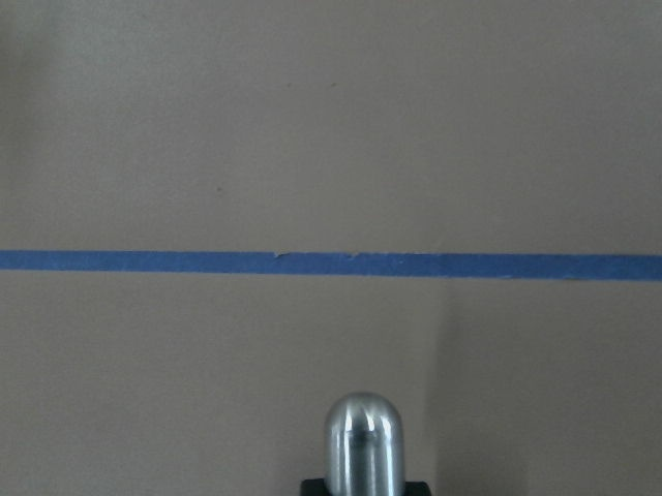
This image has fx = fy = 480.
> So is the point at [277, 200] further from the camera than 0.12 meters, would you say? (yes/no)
Yes
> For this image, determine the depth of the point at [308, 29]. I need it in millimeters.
Around 224 millimeters.
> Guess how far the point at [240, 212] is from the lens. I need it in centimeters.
21.9 centimeters or so.
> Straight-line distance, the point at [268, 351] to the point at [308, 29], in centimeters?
Just about 14.9 centimeters.
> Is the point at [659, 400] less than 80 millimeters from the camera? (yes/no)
No
